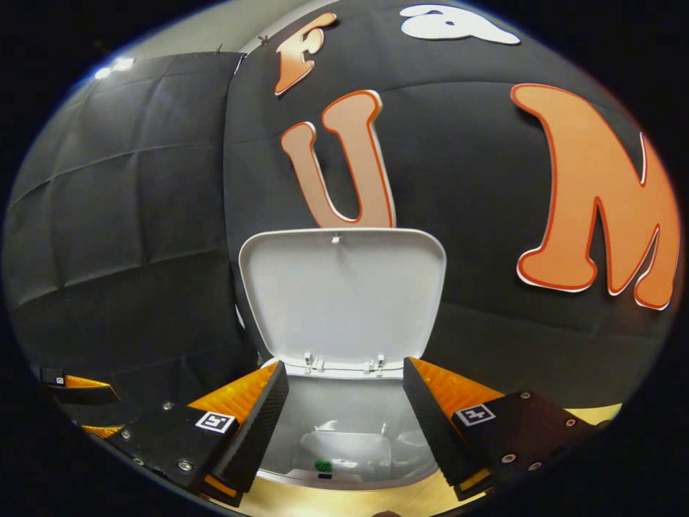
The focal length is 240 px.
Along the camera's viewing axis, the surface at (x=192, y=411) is 61 millimeters out.
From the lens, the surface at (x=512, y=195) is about 245 millimeters away.
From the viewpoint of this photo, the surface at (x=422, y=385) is 101 millimeters away.
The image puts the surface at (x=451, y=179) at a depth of 268 millimeters.
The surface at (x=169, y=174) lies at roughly 479 millimeters from the camera.
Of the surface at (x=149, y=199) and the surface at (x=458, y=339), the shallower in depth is the surface at (x=458, y=339).
